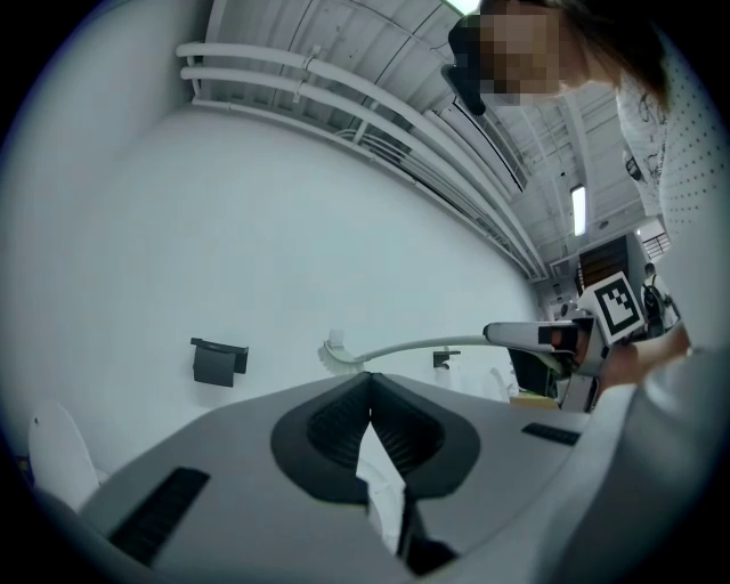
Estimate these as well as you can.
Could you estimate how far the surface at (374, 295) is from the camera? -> 0.866 metres.
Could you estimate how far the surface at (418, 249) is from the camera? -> 1.163 metres.
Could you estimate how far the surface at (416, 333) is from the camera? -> 0.934 metres.
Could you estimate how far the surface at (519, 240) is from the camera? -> 1.973 metres.
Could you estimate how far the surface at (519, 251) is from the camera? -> 2.142 metres.
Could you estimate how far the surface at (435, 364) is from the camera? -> 0.937 metres.
